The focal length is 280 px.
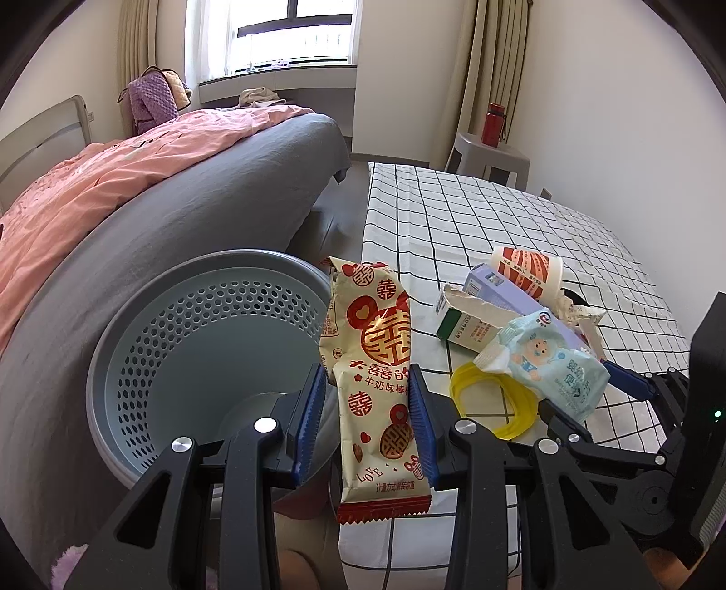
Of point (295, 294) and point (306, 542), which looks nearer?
point (295, 294)

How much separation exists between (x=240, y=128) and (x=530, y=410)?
805 millimetres

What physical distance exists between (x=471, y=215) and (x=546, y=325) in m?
0.313

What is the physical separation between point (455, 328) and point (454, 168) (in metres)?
1.059

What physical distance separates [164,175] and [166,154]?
0.082 meters

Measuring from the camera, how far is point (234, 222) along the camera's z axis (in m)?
0.452

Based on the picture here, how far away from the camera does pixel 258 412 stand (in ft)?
1.308

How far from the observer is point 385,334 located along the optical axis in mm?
124

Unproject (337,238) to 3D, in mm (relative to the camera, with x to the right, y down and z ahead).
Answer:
(-116, -310, 1182)

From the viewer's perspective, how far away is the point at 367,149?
180.1 centimetres

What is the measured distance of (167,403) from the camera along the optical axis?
26.7cm

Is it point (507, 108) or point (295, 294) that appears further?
point (507, 108)

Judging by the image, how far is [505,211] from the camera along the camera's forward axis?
0.462m

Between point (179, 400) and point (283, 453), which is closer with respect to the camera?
point (283, 453)

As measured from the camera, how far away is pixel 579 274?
0.333m

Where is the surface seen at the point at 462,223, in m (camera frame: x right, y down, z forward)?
(0.153, -0.136, 0.404)

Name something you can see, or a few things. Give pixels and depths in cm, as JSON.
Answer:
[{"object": "cream-and-red snack wrapper", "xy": [377, 363], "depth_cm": 11.4}, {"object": "checked tabletop", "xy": [477, 218], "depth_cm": 42.4}, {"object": "grey perforated bin", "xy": [200, 354], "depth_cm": 32.3}]

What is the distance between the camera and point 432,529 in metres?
0.134
